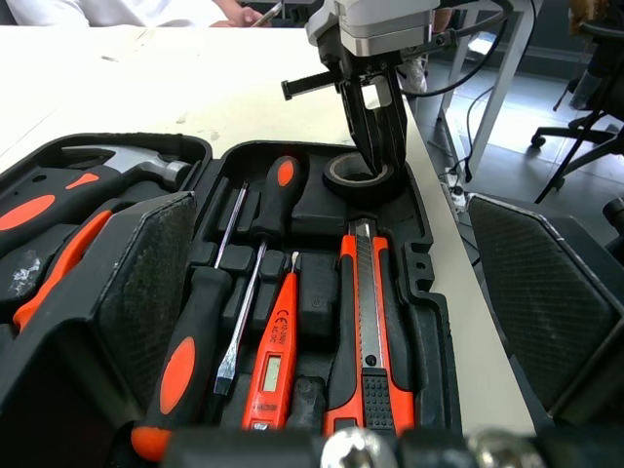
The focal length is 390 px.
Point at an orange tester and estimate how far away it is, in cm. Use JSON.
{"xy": [276, 341], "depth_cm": 17.9}
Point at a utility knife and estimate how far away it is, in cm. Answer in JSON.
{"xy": [370, 321], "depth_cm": 19.0}
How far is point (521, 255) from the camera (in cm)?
7.6
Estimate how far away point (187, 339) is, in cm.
17.4
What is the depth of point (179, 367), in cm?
16.3
